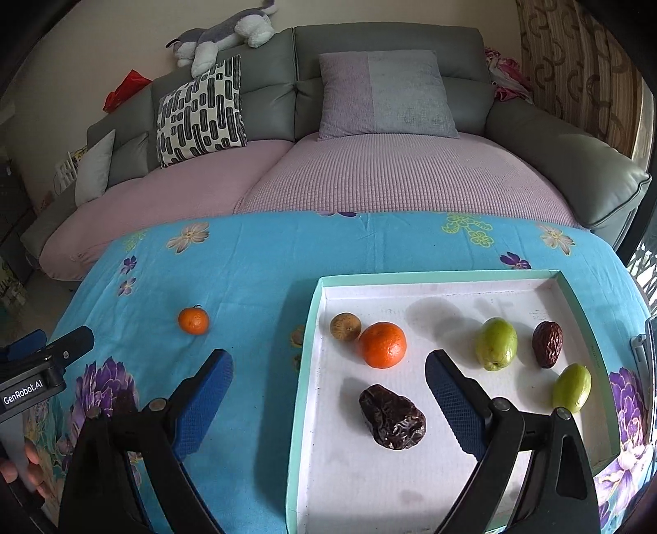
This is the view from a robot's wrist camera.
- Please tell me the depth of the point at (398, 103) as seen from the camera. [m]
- That's 0.538 meters.
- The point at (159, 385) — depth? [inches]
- Looks like 8.1 inches.
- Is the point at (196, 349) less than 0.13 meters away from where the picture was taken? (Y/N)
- N
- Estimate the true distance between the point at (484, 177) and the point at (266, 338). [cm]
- They're about 47.5 centimeters apart.
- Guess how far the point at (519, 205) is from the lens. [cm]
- It's about 34.9 centimeters away.
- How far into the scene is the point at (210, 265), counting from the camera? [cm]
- I'd estimate 31.7 centimeters.
